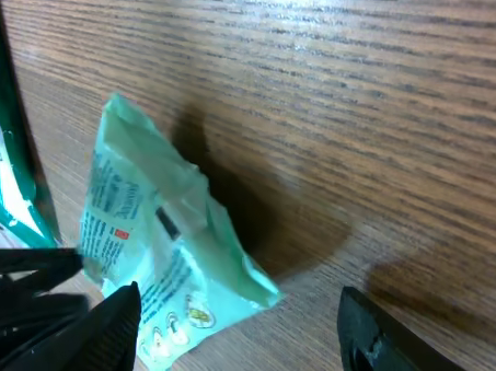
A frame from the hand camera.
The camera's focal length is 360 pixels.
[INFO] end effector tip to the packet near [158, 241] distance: 3.2 centimetres
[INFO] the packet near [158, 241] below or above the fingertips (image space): above
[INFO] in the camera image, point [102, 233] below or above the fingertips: above
